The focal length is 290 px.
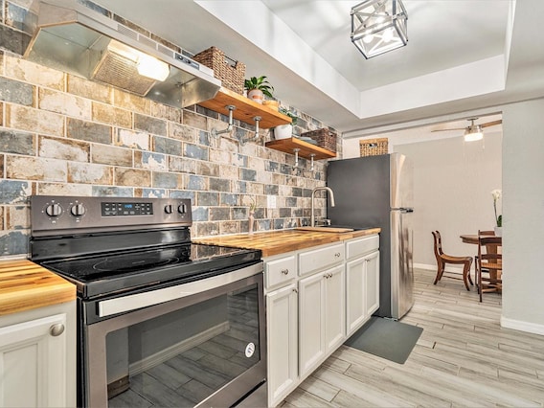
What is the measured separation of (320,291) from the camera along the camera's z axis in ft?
6.15

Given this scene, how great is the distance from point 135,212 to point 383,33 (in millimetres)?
1695

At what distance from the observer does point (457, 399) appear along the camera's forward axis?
1695 mm

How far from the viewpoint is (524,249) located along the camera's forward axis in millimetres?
2662

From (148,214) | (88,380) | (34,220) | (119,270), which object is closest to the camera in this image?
(88,380)

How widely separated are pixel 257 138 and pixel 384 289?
2.05 m

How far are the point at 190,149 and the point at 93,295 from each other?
117 centimetres

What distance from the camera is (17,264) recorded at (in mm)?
1029

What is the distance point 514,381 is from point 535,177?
1753mm

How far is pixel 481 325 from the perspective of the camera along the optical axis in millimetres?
2768

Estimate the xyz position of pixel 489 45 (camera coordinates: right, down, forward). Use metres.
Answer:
(1.73, -1.26, 2.29)

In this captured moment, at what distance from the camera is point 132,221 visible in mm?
1438

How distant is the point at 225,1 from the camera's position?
154cm

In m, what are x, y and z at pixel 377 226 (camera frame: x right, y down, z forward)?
(1.09, 0.23, 2.96)

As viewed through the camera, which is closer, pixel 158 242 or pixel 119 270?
pixel 119 270

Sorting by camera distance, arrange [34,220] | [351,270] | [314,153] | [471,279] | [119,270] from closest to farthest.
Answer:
[119,270]
[34,220]
[351,270]
[314,153]
[471,279]

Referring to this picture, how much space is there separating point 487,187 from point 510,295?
2544mm

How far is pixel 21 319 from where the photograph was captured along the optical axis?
2.24 feet

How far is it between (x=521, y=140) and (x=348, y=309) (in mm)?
2253

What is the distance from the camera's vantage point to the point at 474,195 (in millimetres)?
4749

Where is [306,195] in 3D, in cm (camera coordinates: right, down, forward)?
(37, -9, 303)

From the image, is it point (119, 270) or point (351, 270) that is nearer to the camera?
point (119, 270)

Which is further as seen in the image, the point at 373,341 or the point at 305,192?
the point at 305,192
